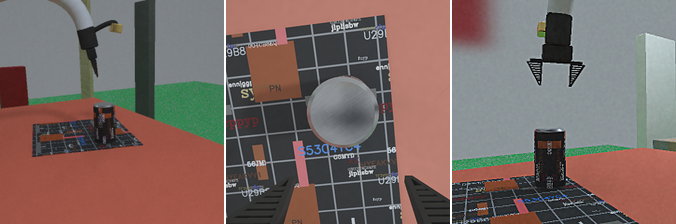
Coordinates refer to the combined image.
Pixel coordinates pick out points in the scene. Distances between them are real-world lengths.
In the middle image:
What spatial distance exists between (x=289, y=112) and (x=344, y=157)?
10.2 cm

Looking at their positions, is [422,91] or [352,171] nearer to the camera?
[422,91]

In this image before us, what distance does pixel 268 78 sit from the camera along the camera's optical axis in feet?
1.10

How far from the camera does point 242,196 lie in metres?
0.37

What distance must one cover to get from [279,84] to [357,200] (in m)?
0.21

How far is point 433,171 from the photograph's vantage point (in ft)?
1.12

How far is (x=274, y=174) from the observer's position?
1.175 feet

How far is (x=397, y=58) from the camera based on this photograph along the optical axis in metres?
0.32

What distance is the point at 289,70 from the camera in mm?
331

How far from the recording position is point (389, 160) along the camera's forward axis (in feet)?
1.12

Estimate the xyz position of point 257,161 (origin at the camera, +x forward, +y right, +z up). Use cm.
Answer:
(35.7, -11.9, -7.4)

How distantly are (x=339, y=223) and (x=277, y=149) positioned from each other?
14.9cm

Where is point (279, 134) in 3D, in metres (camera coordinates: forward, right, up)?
(0.347, -0.084, -0.033)

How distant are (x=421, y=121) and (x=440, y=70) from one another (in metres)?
0.07

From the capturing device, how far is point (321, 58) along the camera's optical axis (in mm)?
325
